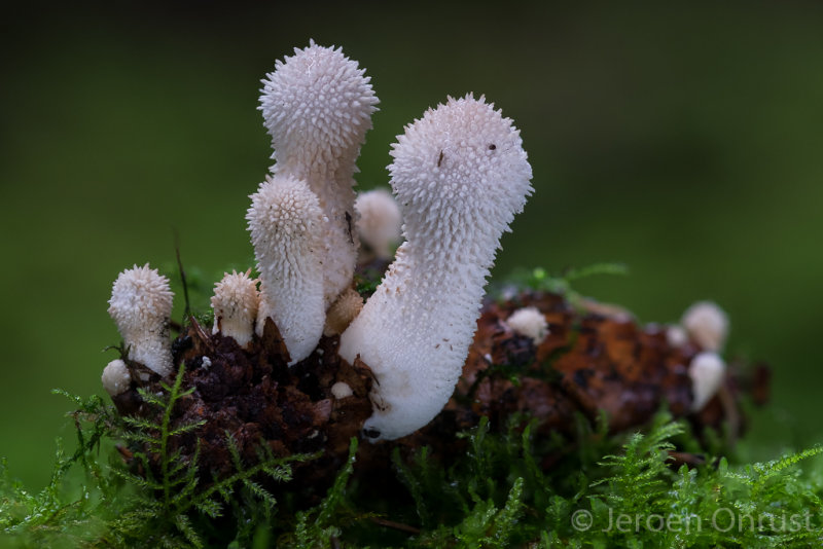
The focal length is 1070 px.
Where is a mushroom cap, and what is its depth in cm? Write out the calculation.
Pixel: (460, 171)
Opposite edges: (414, 240), (500, 111)
Span in pixels = sqrt((500 - 414)^2 + (240 - 111)^2) = 155 px
Actual span ≈ 1.9 cm
Distance from the camera = focal length * actual span / span in pixels = 1070 * 1.9 / 155 = 13.1 cm
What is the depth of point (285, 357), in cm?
13.8
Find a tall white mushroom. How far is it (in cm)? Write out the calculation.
Pixel: (438, 258)
Opposite edges: (389, 437), (481, 98)
Span in pixels = sqrt((481 - 389)^2 + (437 - 98)^2) = 351 px
Actual span ≈ 4.5 cm
Distance from the camera = focal length * actual span / span in pixels = 1070 * 4.5 / 351 = 13.7 cm
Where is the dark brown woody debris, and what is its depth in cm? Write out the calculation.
Pixel: (490, 390)
Opposite edges: (119, 410), (762, 369)
Span in pixels = sqrt((762 - 119)^2 + (410 - 369)^2) = 644 px
Actual span ≈ 9.4 cm
Distance from the camera = focal length * actual span / span in pixels = 1070 * 9.4 / 644 = 15.6 cm
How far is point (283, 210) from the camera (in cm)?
13.1
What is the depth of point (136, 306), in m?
0.14
